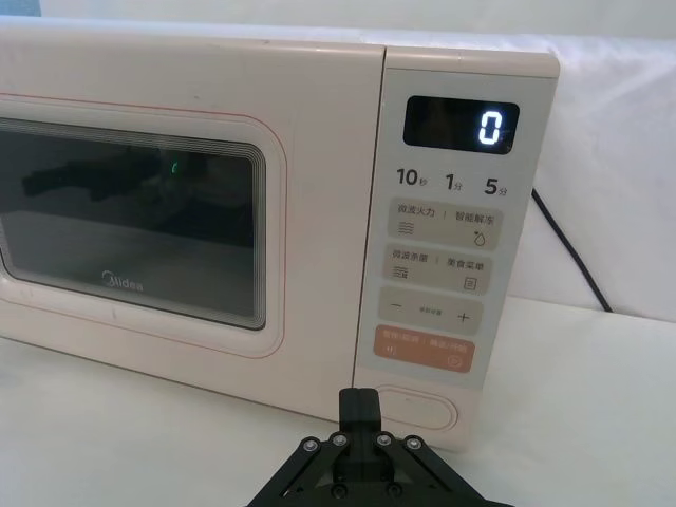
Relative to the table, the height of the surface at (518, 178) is 19.8 centimetres.
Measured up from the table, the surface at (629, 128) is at 21.6 centimetres.
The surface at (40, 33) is 25.3 centimetres above the table.
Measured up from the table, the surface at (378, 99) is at 23.0 centimetres.
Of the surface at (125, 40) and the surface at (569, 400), the surface at (569, 400) is lower.
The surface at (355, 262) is 13.9 centimetres above the table.
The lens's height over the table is 23.3 centimetres.
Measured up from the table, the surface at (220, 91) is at 22.8 centimetres.
